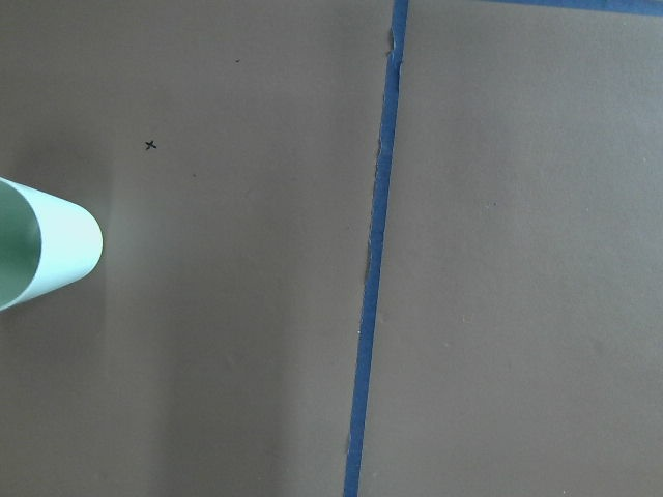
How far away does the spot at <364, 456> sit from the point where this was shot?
about 336 mm
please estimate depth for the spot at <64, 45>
about 337 mm
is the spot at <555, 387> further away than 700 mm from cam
no
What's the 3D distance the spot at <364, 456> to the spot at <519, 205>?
about 205 mm
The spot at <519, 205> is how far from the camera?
about 330 mm
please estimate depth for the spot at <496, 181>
about 330 mm
